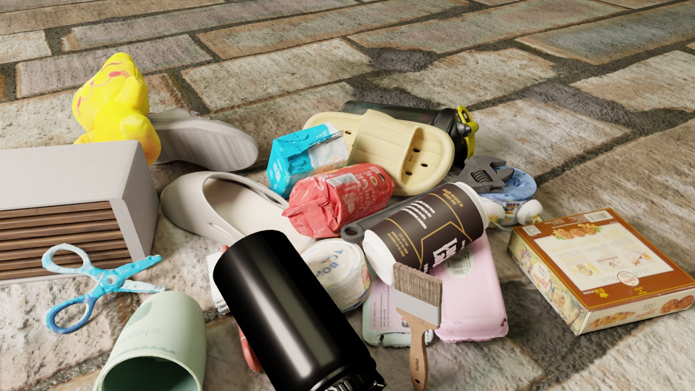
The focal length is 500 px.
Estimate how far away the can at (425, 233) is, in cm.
54.9
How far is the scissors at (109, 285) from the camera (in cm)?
55.3
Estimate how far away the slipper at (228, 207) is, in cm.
65.0
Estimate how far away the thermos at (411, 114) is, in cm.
79.7
